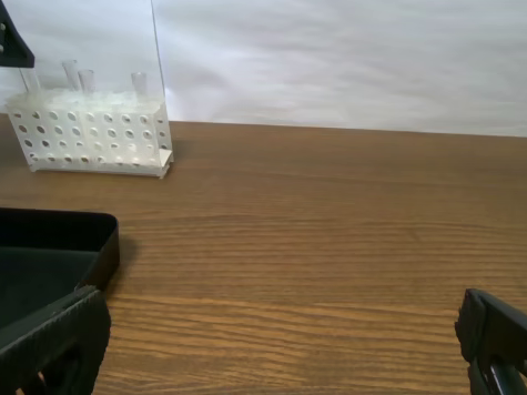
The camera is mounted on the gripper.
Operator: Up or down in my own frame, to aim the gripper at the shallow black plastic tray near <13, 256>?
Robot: Down
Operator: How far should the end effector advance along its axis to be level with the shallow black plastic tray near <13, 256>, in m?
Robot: Approximately 0.20 m
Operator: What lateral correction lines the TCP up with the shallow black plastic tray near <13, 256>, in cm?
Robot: 26 cm to the left
